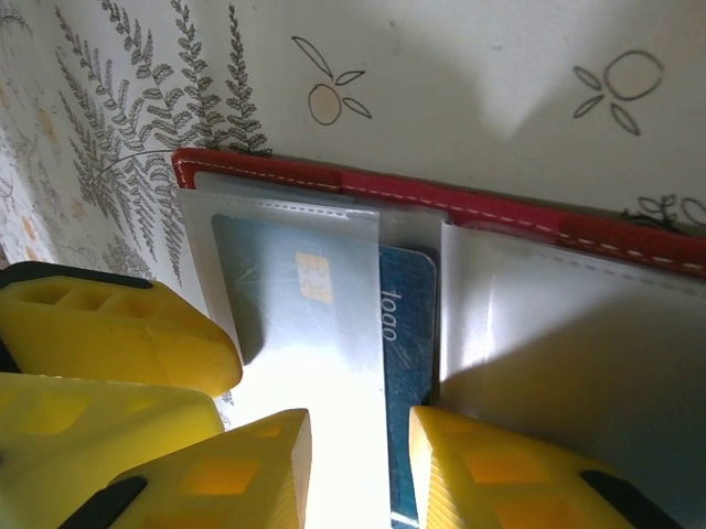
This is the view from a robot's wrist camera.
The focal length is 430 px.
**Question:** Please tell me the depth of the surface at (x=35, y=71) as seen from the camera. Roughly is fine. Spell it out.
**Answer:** seven inches

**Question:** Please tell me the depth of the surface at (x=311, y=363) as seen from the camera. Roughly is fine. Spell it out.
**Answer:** four inches

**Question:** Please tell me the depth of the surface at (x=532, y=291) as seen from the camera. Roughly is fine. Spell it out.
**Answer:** three inches

